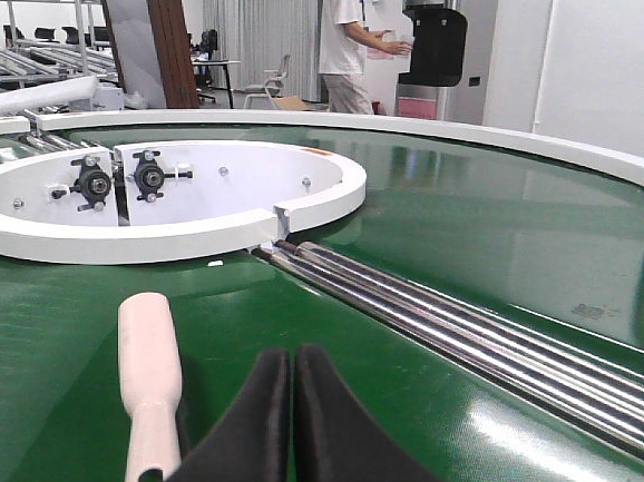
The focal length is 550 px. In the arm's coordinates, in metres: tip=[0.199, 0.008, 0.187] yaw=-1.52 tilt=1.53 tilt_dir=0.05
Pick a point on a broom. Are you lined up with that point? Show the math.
Broom: at (148, 380)
Where the gripper would land if lowered vertically: below the picture
Error right in the picture ≈ -0.081 m
Error up in the picture ≈ 0.172 m
Picture right, in the arm's axes = (cos(yaw), sin(yaw)) = (cos(-1.52), sin(-1.52)) = (0.051, -0.999)
Picture up, in the arm's axes = (-sin(yaw), cos(yaw)) = (0.999, 0.051)
Move = error right × picture right + error up × picture up = -0.081 × (0.051, -0.999) + 0.172 × (0.999, 0.051) = (0.168, 0.090) m
New position = tip + move = (0.199, 0.008) + (0.168, 0.090) = (0.367, 0.098) m
Distance to move = √(0.168² + 0.090²) = 0.191 m
Lined up (within 0.02 m)? 0.191 ≥ 0.02, so no
